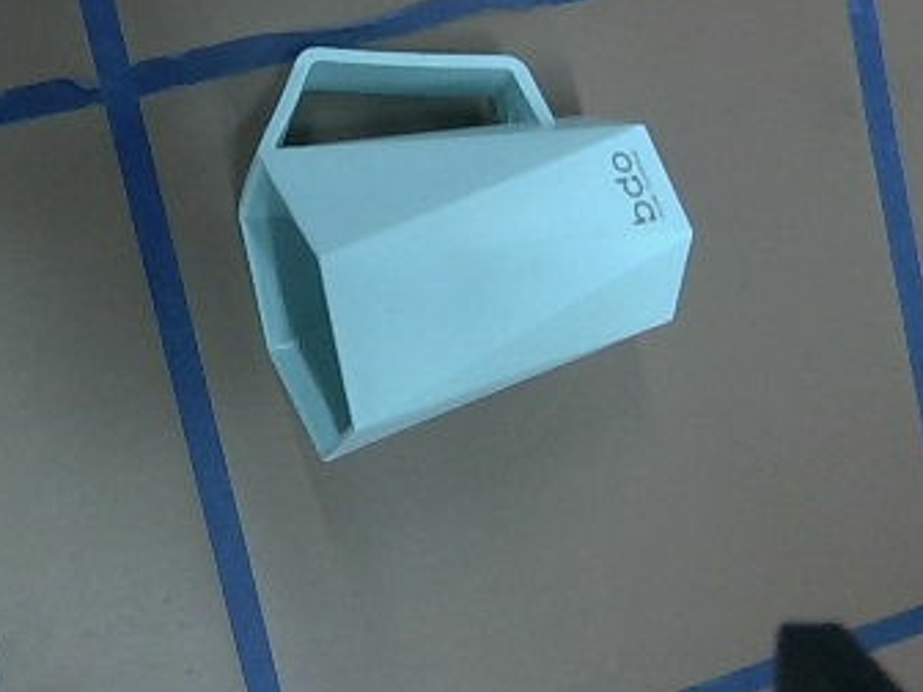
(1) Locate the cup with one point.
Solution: x=468, y=289
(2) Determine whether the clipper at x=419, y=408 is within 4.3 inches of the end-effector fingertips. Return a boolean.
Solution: The camera can't see the clipper from here.
